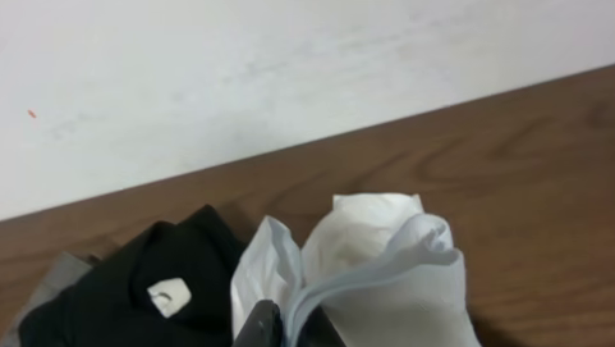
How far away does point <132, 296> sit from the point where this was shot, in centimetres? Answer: 33.3 centimetres, roughly.
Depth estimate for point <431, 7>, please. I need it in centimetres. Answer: I'd say 49.6 centimetres.
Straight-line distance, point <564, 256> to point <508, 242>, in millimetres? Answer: Best guess: 56 millimetres.
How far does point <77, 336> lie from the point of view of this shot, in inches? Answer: About 12.5 inches.
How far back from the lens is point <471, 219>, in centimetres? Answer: The depth is 50.0 centimetres.
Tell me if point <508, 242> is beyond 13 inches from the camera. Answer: yes
